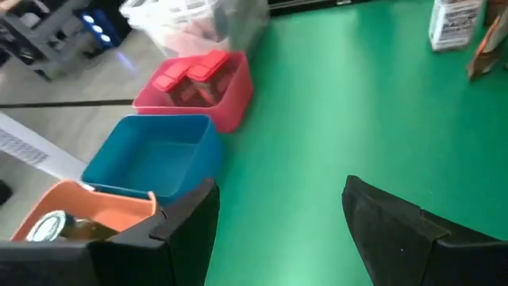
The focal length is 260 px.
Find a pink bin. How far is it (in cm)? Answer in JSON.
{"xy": [152, 102], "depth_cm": 46.2}
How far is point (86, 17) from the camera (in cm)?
300.0
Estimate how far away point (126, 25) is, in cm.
334.8
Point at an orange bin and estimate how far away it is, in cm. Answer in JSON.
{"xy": [117, 210], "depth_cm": 39.4}
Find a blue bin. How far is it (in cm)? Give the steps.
Pixel: (157, 156)
Opposite edges: (91, 160), (221, 160)
Apparent size = 221 - 91 = 130 px
True size: about 20.5 cm
Depth = focal length * true size / apparent size = 260 * 20.5 / 130 = 41.0 cm
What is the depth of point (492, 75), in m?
0.333
